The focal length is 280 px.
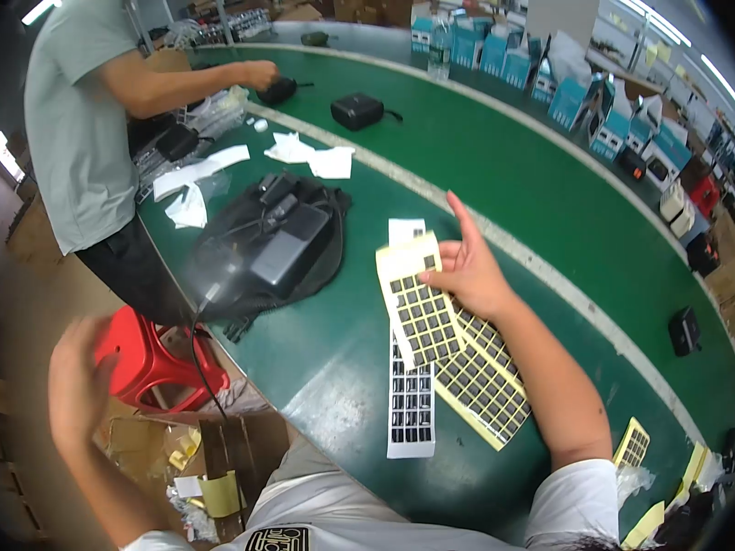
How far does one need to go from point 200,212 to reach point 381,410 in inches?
18.54

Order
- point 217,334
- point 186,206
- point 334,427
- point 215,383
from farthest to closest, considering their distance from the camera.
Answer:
point 215,383
point 186,206
point 217,334
point 334,427

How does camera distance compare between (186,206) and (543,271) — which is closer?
(543,271)

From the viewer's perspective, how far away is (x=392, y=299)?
1.218 feet

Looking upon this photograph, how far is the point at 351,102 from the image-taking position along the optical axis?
1.769ft

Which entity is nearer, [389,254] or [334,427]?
[334,427]

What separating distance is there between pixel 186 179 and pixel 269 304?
391 mm

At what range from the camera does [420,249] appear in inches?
16.01

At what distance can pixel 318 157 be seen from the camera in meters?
0.515

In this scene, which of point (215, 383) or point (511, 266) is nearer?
point (511, 266)

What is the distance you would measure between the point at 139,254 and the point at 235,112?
17.42 inches

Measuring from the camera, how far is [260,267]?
0.354m

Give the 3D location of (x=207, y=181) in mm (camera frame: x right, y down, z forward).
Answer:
(-338, -202, 511)

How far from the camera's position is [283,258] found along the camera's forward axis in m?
0.361

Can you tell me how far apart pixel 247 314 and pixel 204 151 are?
1.499 ft

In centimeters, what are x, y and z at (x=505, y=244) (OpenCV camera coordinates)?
(22.6, -5.1, 42.5)

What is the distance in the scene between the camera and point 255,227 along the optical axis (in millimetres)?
417

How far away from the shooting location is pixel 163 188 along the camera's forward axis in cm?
50.1

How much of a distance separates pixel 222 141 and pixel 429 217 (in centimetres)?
53.1

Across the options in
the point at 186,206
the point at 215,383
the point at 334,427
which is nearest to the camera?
the point at 334,427

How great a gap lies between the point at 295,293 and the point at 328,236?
0.102m

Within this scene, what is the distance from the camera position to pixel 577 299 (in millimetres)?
380

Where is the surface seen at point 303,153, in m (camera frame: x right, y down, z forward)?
(-0.129, -0.249, 0.526)
